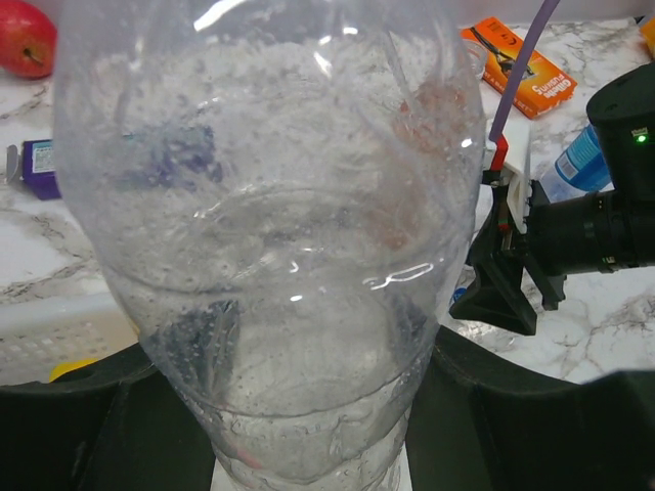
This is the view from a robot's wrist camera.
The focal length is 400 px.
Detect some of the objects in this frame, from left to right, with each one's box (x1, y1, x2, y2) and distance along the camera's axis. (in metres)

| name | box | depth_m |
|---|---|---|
| red apple | [0, 0, 57, 79] | 0.442 |
| white plastic basket | [0, 294, 137, 386] | 0.285 |
| purple box | [20, 140, 61, 200] | 0.389 |
| orange box | [462, 17, 577, 119] | 0.586 |

